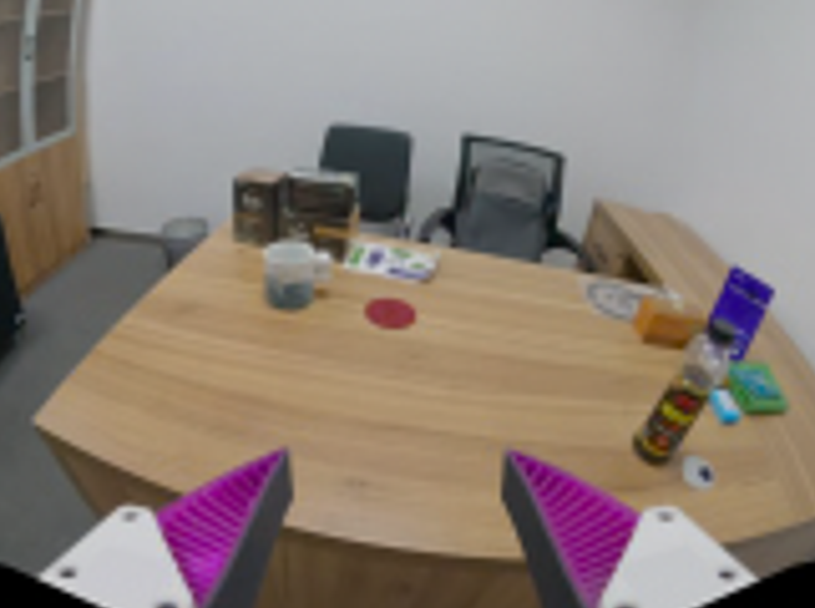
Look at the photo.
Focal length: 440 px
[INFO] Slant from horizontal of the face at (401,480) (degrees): 0
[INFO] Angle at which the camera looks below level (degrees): 32
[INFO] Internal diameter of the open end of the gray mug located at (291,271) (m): 0.082
